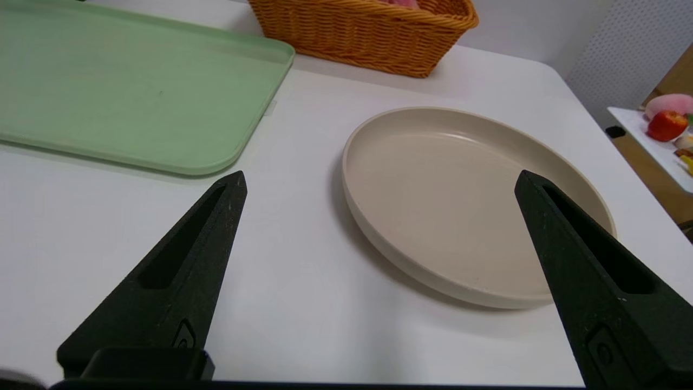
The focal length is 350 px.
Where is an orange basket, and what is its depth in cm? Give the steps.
Position in the image: (371, 34)
Opposite edges: (274, 38), (458, 38)
Span in pixels = 458 - 274 = 184 px
Physical span ≈ 23.1 cm
Depth = focal length · physical span / span in pixels = 350 · 23.1 / 184 = 43.9 cm
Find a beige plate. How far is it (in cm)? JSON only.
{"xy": [434, 160], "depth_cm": 32.3}
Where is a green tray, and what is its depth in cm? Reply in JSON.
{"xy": [138, 90], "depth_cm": 34.5}
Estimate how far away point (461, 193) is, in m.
0.298
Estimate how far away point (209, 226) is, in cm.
9.5
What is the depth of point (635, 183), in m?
0.368
